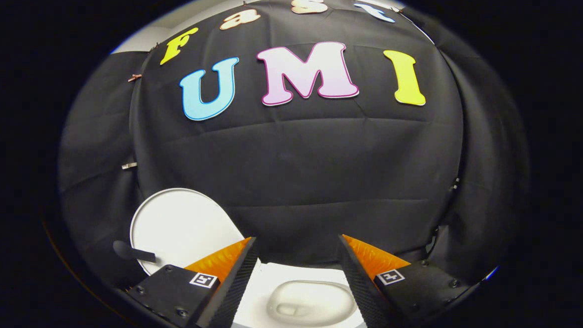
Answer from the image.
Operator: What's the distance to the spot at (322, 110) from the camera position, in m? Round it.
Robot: 0.55 m
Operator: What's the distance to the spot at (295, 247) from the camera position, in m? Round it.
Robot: 0.75 m
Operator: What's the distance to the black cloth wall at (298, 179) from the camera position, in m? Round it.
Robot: 0.64 m
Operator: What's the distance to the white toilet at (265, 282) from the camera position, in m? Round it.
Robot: 0.41 m
